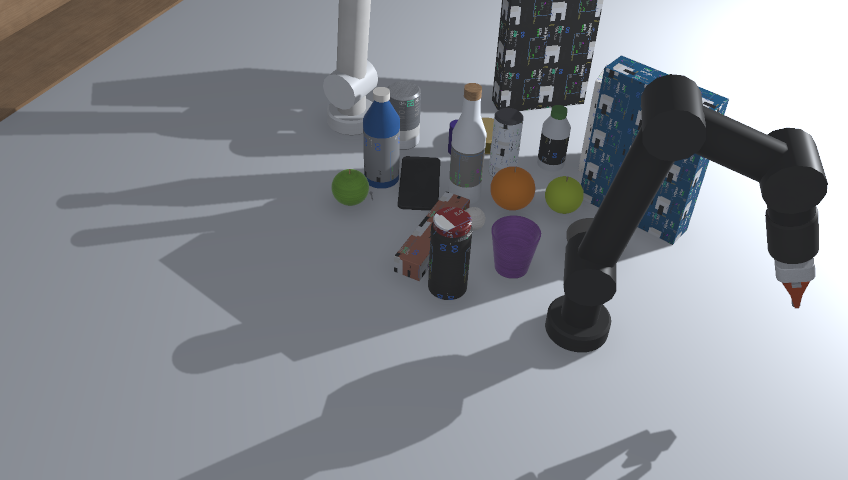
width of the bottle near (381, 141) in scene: 0.06 m
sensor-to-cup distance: 1.43 m
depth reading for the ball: 1.47 m
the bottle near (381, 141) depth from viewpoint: 1.51 m
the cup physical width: 0.07 m
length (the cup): 0.10 m
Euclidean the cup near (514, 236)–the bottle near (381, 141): 0.29 m
